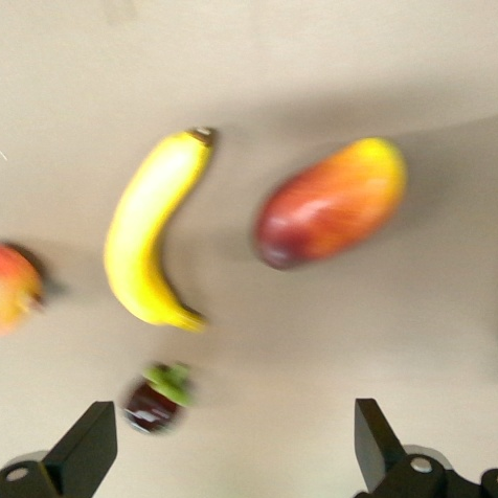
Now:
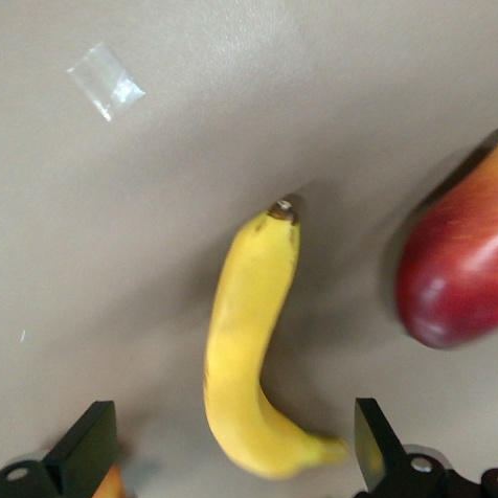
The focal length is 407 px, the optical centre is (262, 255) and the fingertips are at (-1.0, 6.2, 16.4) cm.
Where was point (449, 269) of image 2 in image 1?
[285, 211]
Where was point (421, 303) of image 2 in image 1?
[265, 230]
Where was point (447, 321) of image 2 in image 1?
[277, 249]
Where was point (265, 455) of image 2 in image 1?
[143, 306]
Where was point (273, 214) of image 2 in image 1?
[193, 134]
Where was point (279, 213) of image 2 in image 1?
[198, 135]
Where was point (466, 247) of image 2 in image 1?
[298, 200]
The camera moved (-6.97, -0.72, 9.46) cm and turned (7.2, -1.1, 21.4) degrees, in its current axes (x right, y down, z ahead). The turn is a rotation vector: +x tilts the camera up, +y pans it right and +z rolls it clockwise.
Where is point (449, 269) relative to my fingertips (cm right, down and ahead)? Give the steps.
Match in image 1: (285, 211)
Lens distortion: small
Without the rotation = (285, 211) rotated by (-7.2, 1.1, -21.4) degrees = (284, 254)
Shift in x = 284 − 449 = -165 px
Pixels from centre = 284 − 262 = 22 px
Depth = (focal length × move right − pixels from centre × move ahead) / shift = (407 × (-6.97) − 22 × 9.46) / (-165) = (-2836.79 − 208.12) / (-165) = -3044.91 / (-165) = 18.5 cm
Right of the camera = (x − centre x) × depth / focal length = (449 − 262) × 18.5 / 407 = 8.5 cm
Down from the camera = (y − centre y) × depth / focal length = (269 − 255) × 18.5 / 407 = 0.6 cm
From the fingertips = (right, down, depth) − fingertips = (8.5, 0.6, 18.5) − (-1.0, 6.2, 16.4) = (9.5, -5.6, 2.1) cm
If I closed now, would that point be between the fingertips? no
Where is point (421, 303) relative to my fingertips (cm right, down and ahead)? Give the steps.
Match in image 1: (265, 230)
Lens distortion: small
Without the rotation = (265, 230) rotated by (-7.2, 1.1, -21.4) degrees = (273, 279)
Shift in x = 273 − 421 = -148 px
Pixels from centre = 273 − 262 = 11 px
Depth = (focal length × move right − pixels from centre × move ahead) / shift = (407 × (-6.97) − 11 × 9.46) / (-148) = (-2836.79 − 104.06) / (-148) = -2940.85 / (-148) = 19.9 cm
Right of the camera = (x − centre x) × depth / focal length = (421 − 262) × 19.9 / 407 = 7.8 cm
Down from the camera = (y − centre y) × depth / focal length = (303 − 255) × 19.9 / 407 = 2.3 cm
From the fingertips = (right, down, depth) − fingertips = (7.8, 2.3, 19.9) − (-1.0, 6.2, 16.4) = (8.8, -3.9, 3.5) cm
If I closed now, would that point be between the fingertips? no
